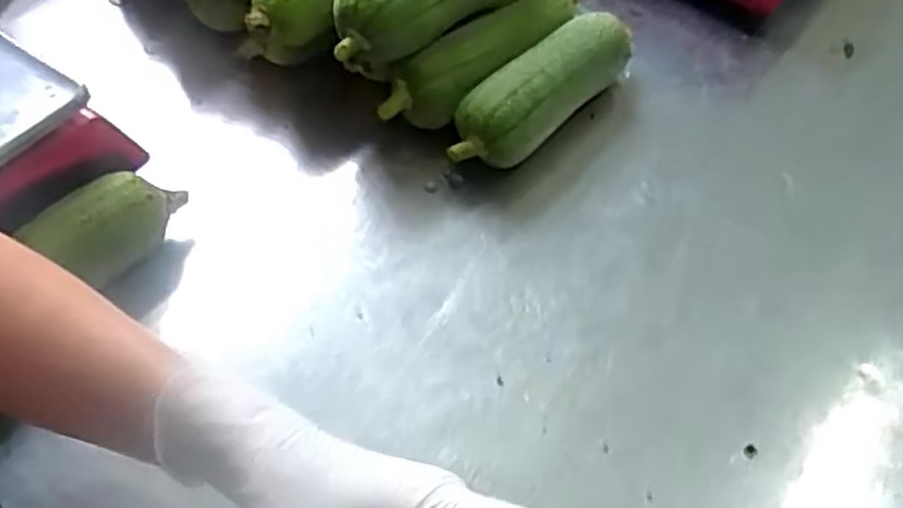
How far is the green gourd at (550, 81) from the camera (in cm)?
63.1
